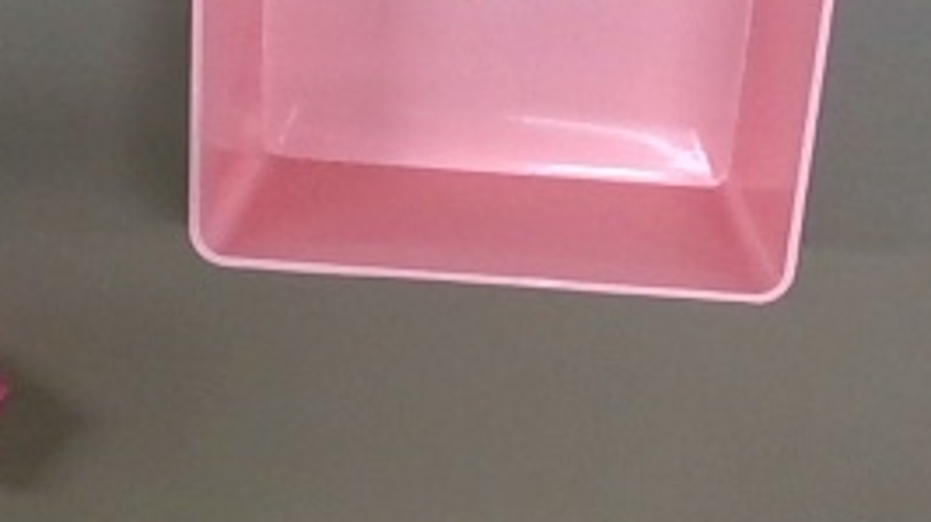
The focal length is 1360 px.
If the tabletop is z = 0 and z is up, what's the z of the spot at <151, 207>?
About 0.0 cm.
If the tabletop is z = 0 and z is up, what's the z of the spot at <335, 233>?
About 7.3 cm.
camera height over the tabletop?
About 59.8 cm.
